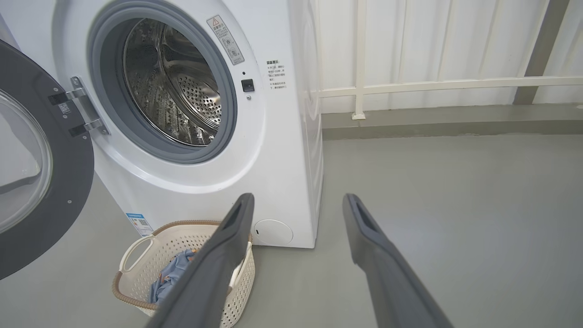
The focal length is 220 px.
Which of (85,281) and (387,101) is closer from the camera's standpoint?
(85,281)

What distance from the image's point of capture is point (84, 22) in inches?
15.86

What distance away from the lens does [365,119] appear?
1.267m

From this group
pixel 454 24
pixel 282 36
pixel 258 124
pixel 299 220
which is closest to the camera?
pixel 282 36

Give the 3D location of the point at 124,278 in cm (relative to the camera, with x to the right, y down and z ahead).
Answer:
(-36.7, 25.5, 48.6)

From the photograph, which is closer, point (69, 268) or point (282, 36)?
point (282, 36)

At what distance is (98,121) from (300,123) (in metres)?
0.477

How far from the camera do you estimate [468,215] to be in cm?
66.9

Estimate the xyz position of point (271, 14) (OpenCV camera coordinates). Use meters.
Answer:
(-0.028, -0.227, 0.340)

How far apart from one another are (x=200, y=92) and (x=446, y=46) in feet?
3.652

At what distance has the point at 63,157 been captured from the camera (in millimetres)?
451

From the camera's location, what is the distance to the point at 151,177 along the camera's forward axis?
23.16 inches

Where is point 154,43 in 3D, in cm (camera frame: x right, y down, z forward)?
(-42.0, -36.9, 68.3)

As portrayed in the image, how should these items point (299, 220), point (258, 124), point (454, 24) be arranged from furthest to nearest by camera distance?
1. point (454, 24)
2. point (299, 220)
3. point (258, 124)

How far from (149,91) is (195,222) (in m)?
0.421

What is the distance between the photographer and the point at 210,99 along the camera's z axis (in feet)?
2.510

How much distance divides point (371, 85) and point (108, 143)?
112.7cm

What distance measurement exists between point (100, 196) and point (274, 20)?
118.8cm

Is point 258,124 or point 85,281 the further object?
point 85,281

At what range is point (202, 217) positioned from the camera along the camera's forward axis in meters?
0.621

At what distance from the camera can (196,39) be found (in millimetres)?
390

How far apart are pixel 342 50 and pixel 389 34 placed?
23.1cm

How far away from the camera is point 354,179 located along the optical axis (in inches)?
35.81
